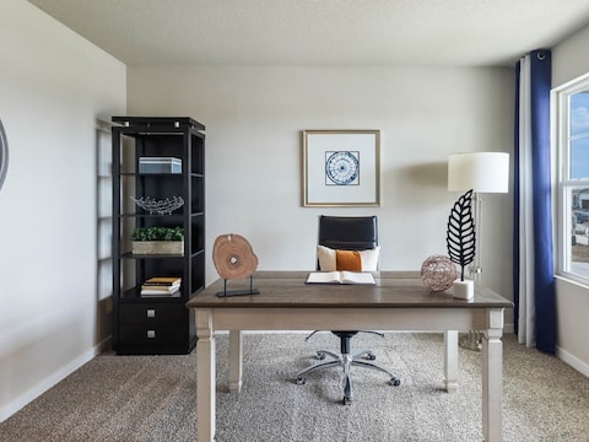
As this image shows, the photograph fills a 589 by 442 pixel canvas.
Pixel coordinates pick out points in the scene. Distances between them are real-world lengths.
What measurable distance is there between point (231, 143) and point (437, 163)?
196 centimetres

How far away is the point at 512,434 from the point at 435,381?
2.22 ft

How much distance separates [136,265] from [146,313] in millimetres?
540

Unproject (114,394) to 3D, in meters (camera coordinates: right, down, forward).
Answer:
(-1.15, 1.12, 2.72)

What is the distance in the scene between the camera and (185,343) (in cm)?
335

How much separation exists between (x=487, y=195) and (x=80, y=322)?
365 centimetres

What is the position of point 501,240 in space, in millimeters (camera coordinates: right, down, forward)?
(1983, 182, 3667)

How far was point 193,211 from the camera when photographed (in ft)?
12.2

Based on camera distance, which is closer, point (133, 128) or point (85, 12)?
point (85, 12)

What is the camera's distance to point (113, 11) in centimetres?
278

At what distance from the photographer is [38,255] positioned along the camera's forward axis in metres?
2.79

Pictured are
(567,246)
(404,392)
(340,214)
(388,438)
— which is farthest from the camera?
(340,214)

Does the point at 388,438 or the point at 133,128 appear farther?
the point at 133,128

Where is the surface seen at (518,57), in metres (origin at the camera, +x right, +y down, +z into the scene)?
(1.96, -1.44, 3.34)

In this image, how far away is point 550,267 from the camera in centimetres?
307

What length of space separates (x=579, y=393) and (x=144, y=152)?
3907mm

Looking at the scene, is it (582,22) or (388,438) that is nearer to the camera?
(388,438)

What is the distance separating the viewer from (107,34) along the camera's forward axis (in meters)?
3.19

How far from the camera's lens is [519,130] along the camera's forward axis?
3353 millimetres

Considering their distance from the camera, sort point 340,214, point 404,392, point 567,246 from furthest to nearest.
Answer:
point 340,214 → point 567,246 → point 404,392

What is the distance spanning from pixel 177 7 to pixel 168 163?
1.20m

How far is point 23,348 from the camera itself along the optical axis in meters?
2.67

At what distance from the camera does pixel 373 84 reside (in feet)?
12.2
